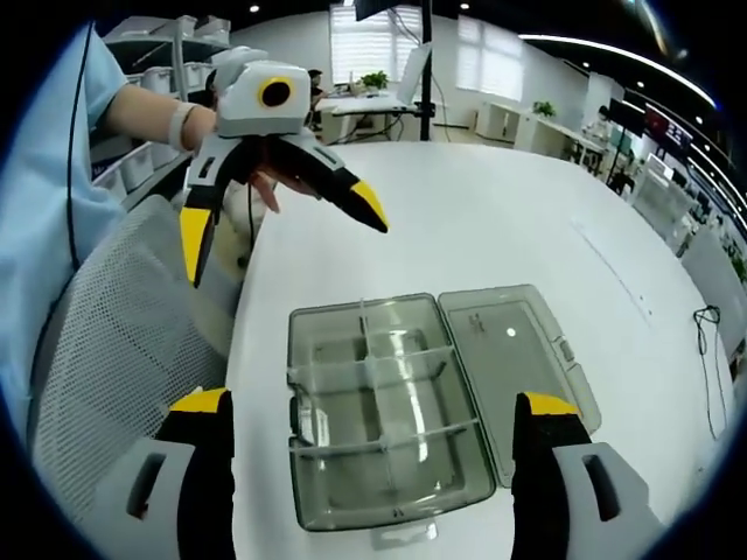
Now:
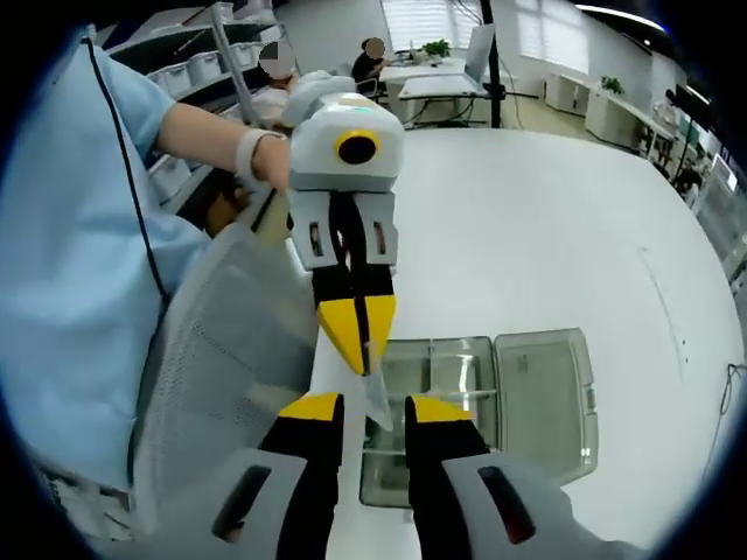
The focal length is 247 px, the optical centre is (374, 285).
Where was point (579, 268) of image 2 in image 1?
[517, 240]
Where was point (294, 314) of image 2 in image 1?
[210, 306]
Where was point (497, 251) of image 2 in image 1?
[427, 231]
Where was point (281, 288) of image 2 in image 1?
hidden
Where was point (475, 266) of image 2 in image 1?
[405, 245]
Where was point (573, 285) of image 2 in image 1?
[514, 254]
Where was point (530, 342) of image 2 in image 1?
[480, 301]
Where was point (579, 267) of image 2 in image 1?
[517, 240]
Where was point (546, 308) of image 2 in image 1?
[490, 276]
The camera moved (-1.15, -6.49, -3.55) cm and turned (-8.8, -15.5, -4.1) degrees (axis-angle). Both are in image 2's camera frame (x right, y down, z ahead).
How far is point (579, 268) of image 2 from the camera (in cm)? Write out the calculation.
Same point in image 1: (517, 240)
Lens distortion: too large to triangulate
Depth ≈ 26.6 cm
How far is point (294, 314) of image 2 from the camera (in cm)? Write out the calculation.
Same point in image 1: (210, 306)
Lens distortion: too large to triangulate
Depth ≈ 31.0 cm
